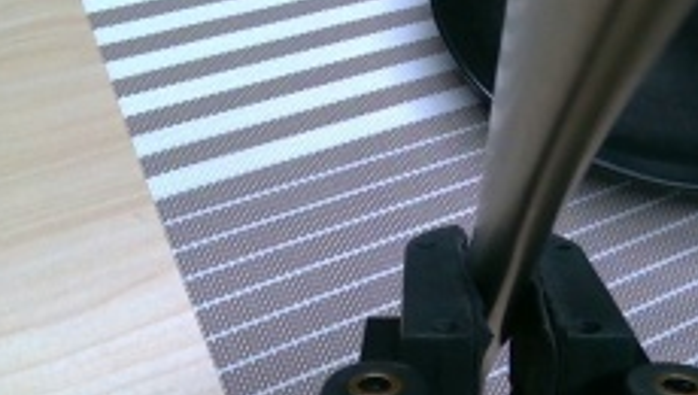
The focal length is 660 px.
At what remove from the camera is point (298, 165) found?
0.27 m

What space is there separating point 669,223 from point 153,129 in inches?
8.42

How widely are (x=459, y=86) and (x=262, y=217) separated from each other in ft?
0.35

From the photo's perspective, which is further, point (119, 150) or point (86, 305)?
point (119, 150)

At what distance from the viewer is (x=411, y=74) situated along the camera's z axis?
30.2 centimetres

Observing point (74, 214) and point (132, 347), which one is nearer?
point (132, 347)

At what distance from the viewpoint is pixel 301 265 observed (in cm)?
24.5

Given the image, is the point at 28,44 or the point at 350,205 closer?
the point at 350,205

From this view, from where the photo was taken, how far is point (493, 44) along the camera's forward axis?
0.978 feet

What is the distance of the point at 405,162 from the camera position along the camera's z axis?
0.894ft

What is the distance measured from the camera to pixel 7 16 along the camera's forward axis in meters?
0.32

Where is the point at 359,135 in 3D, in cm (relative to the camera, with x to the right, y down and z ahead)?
(0.5, -2.6, 28.1)

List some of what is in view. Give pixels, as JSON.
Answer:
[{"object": "knife", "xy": [596, 25]}]

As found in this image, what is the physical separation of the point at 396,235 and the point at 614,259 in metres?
0.09

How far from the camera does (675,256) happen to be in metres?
0.25

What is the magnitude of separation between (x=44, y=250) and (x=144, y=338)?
0.174ft

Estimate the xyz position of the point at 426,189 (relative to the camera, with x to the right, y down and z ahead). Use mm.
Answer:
(32, -3, 265)

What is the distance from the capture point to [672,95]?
286 mm
